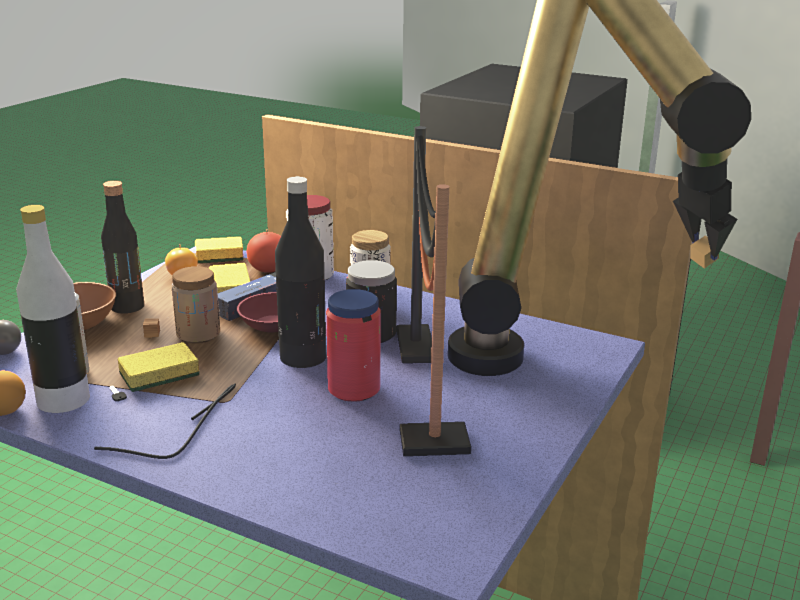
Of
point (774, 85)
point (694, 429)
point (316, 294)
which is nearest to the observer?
point (316, 294)

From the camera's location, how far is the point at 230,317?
1639 millimetres

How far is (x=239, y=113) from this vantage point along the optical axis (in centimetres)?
653.7

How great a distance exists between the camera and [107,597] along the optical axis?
7.318 ft

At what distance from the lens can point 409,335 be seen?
1.57 metres

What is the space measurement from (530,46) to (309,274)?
1.529 ft

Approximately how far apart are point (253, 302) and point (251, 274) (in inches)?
7.40

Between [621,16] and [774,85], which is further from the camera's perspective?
[774,85]

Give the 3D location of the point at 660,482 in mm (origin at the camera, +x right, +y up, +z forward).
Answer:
(744, -522, 2674)

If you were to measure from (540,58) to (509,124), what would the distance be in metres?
0.11

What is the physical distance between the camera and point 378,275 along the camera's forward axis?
5.018 ft

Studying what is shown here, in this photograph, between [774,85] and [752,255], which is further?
[752,255]

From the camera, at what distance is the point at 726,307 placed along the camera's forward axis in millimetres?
3745

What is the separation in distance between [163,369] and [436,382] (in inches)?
17.54

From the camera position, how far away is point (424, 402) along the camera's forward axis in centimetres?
140.3

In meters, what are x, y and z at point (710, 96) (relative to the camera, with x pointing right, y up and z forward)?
(0.393, 0.258, 1.185)

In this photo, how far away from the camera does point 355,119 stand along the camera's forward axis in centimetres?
642.3
